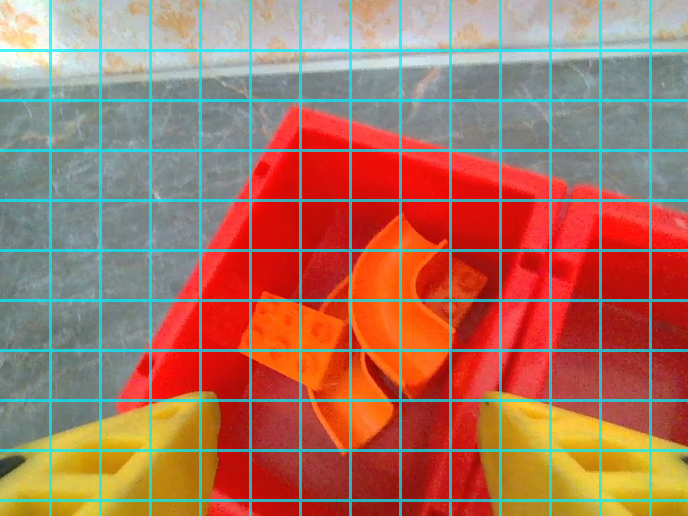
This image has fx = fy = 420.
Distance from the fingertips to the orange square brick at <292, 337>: 98 millimeters.
